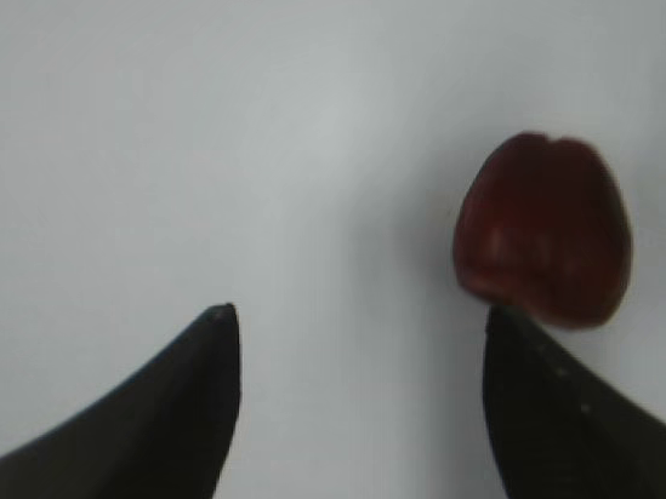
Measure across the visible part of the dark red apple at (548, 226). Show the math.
Real size ~ 7.3 cm
Edges: (466, 197), (631, 256)
Size in pixels = sqrt((631 - 466)**2 + (256 - 197)**2) = 175 px
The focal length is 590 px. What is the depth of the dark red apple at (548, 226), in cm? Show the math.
Depth = focal length * real size / size in pixels = 590 * 7.3 / 175 = 24.6 cm
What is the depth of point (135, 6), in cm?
30.9
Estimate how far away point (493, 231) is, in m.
0.233
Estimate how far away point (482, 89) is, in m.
0.292
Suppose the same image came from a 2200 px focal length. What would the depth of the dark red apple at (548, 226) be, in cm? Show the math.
Depth = focal length * real size / size in pixels = 2200 * 7.3 / 175 = 91.8 cm
